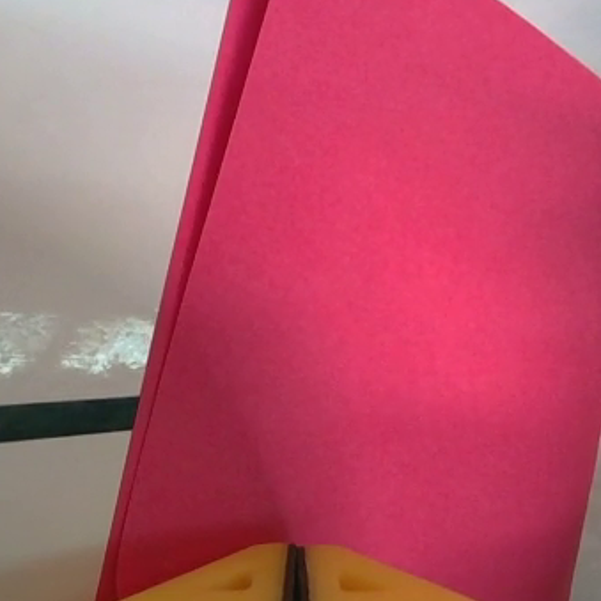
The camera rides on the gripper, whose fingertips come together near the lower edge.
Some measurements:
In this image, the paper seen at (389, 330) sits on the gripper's right.
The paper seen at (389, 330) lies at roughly 11 cm from the camera.
